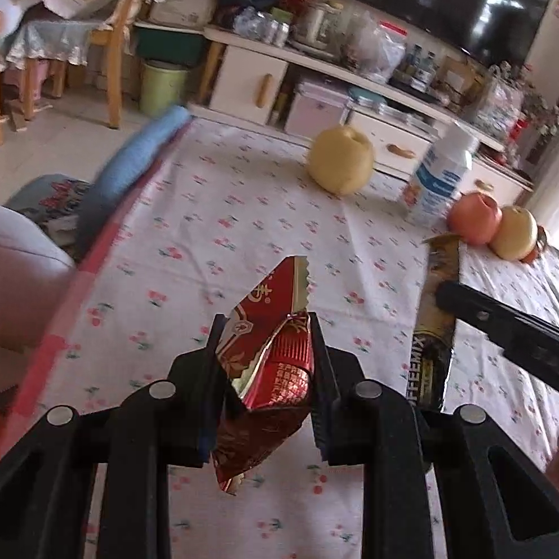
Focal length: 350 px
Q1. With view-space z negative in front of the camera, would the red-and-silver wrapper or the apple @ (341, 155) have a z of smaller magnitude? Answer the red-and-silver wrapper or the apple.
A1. the red-and-silver wrapper

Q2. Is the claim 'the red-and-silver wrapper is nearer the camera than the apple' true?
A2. yes

